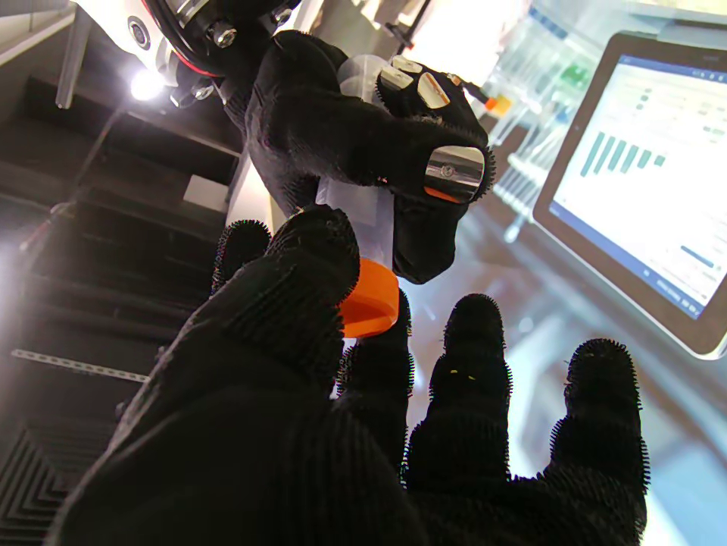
<question>Taking the orange cap located at <369, 299> as the reference, how far behind it is the spot at pixel <113, 62> in depth? Give it in metres. Answer in a sentence.</question>
<answer>The front-to-back separation from the orange cap located at <369, 299> back to the spot at pixel <113, 62> is 4.30m.</answer>
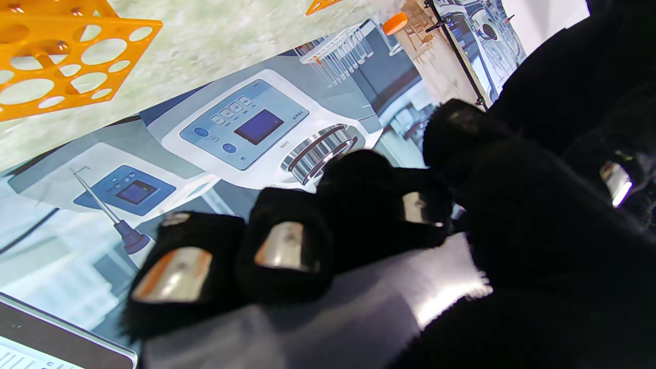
<question>Taking the spot at pixel <168, 91> as the reference, how far behind it is the spot at pixel <464, 45> in depth? Give it in metres. Answer in a sentence.</question>
<answer>The front-to-back separation from the spot at pixel <168, 91> back to the spot at pixel <464, 45> is 1.02m.</answer>
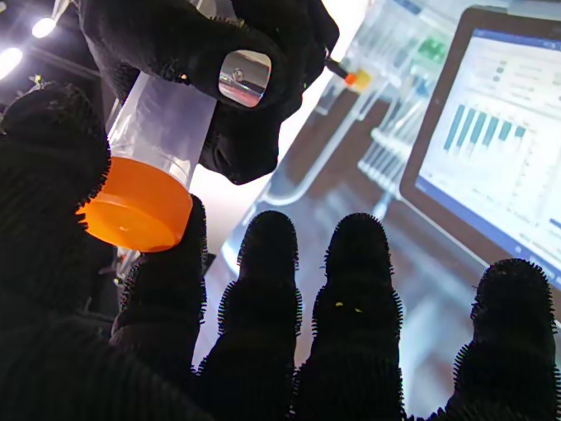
<question>Taking the spot at pixel <219, 54> as the reference, how far behind it is the spot at pixel <384, 156> in depth? Give it in metres. Answer in a sentence.</question>
<answer>The front-to-back separation from the spot at pixel <219, 54> back to the spot at pixel <384, 156> is 0.76m.</answer>
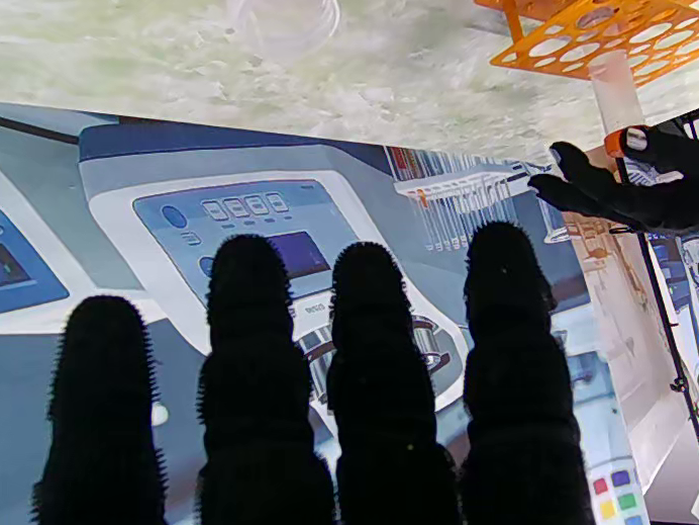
<question>Taking the spot at pixel <546, 29> as the reference, how far behind it is the spot at pixel <626, 361> in depth? Give it in metres. Answer in a sentence.</question>
<answer>The front-to-back separation from the spot at pixel <546, 29> back to the spot at pixel <626, 361> is 2.17m.</answer>
